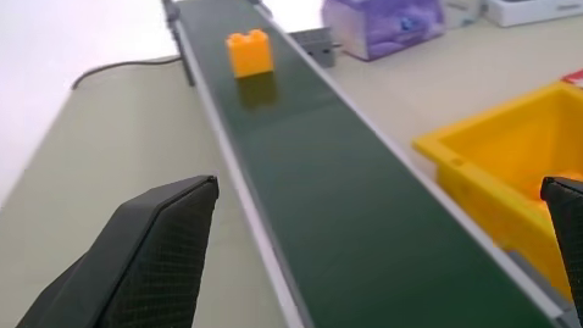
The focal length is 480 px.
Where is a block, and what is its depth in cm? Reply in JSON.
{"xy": [248, 49], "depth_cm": 37.2}
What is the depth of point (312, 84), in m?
0.354
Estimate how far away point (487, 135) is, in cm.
28.6
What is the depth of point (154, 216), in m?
0.075
